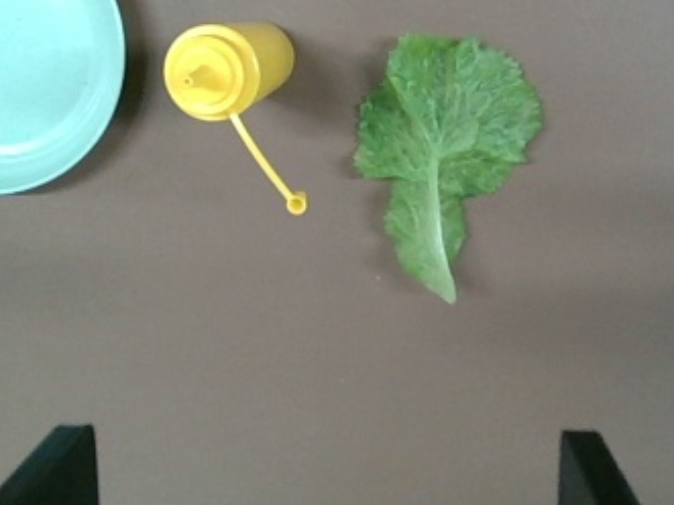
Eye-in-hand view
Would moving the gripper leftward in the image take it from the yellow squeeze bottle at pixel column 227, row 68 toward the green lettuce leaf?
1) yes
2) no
2
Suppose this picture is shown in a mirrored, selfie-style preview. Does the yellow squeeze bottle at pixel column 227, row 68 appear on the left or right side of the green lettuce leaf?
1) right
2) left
1
